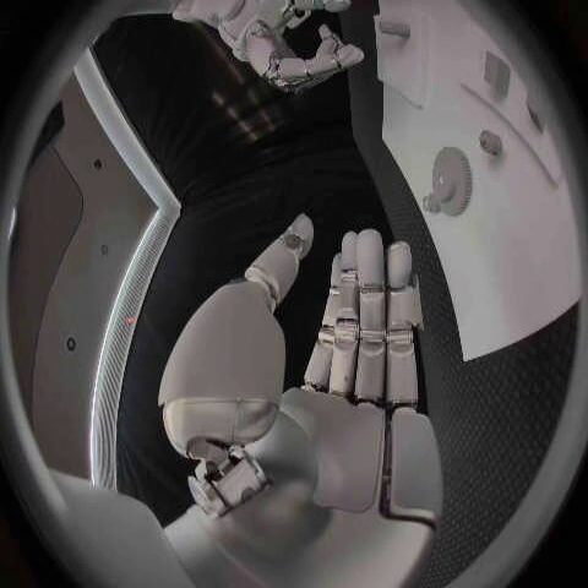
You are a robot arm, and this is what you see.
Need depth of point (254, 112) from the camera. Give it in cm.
81.8
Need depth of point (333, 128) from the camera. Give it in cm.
87.8
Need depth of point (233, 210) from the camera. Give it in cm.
105.1
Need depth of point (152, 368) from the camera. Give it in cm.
82.0
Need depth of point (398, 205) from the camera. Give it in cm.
28.3
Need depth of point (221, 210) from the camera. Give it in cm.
110.3
